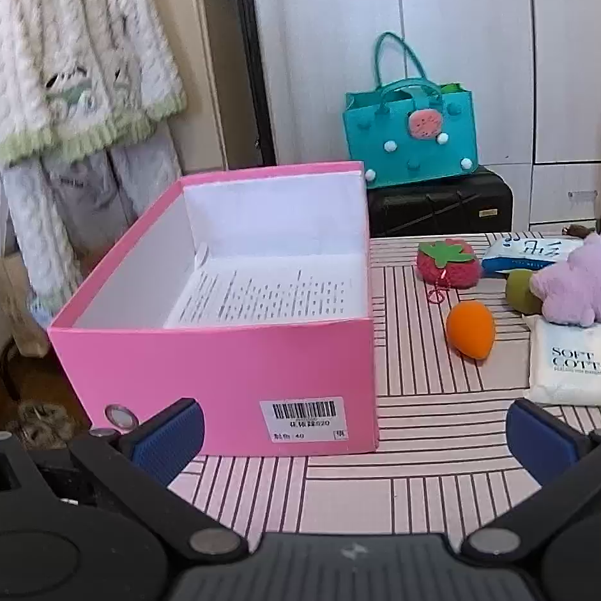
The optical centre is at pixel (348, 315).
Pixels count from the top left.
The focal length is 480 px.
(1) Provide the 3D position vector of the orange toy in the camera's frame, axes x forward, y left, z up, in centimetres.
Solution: (34.9, -8.9, -2.8)
